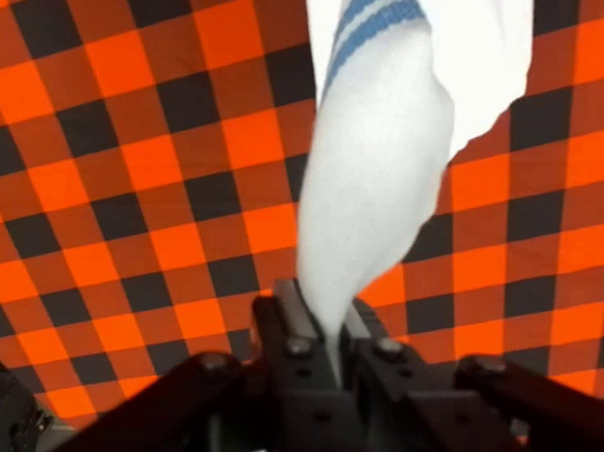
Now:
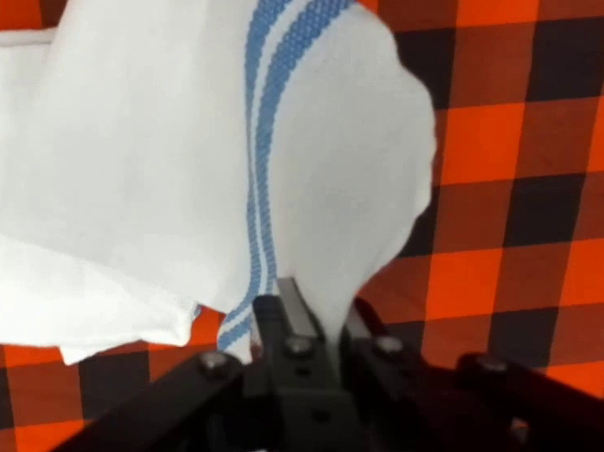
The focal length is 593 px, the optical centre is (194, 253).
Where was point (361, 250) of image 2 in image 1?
moved
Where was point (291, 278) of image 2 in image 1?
moved
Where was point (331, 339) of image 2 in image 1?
on the gripper
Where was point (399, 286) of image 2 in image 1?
out of view
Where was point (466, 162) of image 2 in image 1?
out of view
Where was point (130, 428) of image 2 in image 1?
on the gripper
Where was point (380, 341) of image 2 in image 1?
on the gripper
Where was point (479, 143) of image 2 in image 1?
out of view
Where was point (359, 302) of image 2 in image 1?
on the gripper
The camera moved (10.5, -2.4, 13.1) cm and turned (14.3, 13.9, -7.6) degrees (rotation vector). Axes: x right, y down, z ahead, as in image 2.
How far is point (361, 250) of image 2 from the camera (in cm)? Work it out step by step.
In image 1: it moved, so can't triangulate
Depth by eye ~ 15.2 cm
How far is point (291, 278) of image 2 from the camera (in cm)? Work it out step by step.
In image 1: it moved, so can't triangulate
Depth by eye ~ 17.4 cm
